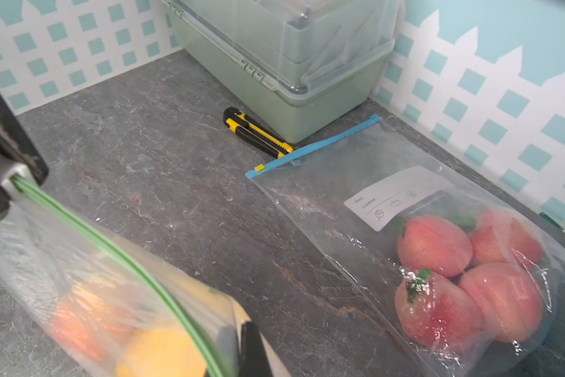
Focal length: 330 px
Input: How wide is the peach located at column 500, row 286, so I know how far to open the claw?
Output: ~0.060 meters
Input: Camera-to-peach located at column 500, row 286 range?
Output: ~0.330 meters
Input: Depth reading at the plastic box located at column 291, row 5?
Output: ~0.408 meters
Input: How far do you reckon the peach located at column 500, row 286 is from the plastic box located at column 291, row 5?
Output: ~0.367 meters
